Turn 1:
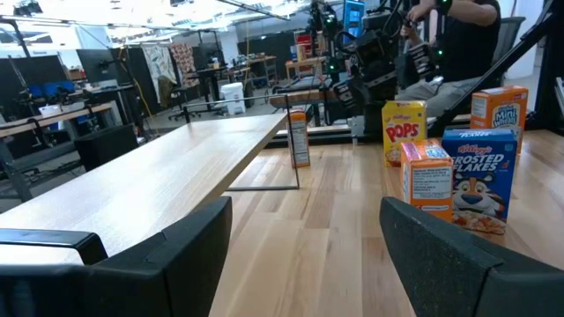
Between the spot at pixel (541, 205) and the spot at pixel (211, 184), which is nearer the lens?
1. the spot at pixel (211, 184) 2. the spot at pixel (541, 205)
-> 1. the spot at pixel (211, 184)
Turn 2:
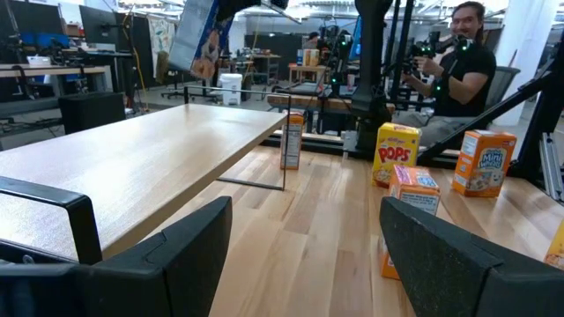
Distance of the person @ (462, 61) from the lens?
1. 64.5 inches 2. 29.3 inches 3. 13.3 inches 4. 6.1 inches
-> 1. 64.5 inches
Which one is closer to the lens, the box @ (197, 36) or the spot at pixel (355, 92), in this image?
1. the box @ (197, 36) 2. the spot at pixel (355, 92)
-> 1. the box @ (197, 36)
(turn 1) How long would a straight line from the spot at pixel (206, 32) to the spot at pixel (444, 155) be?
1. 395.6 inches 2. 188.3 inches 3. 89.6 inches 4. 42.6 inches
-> 2. 188.3 inches
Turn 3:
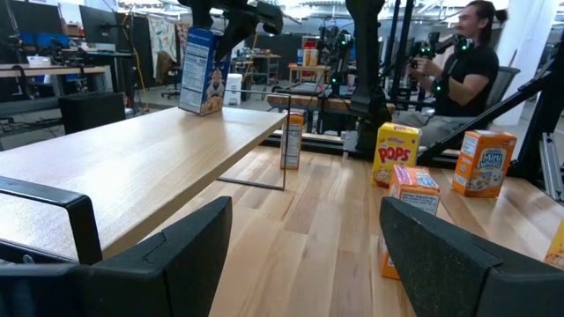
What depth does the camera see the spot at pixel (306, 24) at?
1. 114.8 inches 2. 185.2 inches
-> 2. 185.2 inches
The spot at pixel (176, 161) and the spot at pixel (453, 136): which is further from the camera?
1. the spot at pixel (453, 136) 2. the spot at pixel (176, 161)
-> 1. the spot at pixel (453, 136)
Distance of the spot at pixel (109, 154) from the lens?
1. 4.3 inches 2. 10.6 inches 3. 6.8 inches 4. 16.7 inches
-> 2. 10.6 inches
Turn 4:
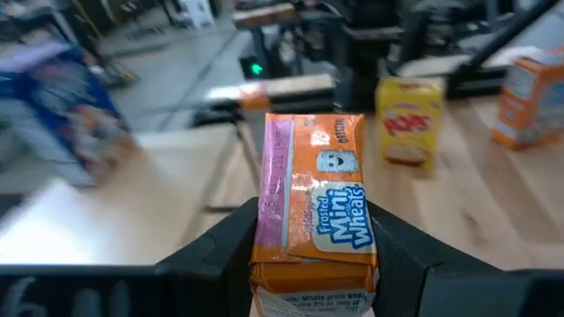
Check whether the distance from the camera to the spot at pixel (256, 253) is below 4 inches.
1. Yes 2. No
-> 1. Yes
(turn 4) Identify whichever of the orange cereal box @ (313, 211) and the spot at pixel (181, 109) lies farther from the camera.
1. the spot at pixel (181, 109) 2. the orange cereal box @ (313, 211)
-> 1. the spot at pixel (181, 109)
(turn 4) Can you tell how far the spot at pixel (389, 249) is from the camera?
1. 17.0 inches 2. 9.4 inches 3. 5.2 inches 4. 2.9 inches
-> 4. 2.9 inches
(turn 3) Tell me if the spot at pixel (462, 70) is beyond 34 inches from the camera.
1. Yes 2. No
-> 1. Yes
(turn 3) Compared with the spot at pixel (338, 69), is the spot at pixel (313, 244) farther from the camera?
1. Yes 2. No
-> 2. No
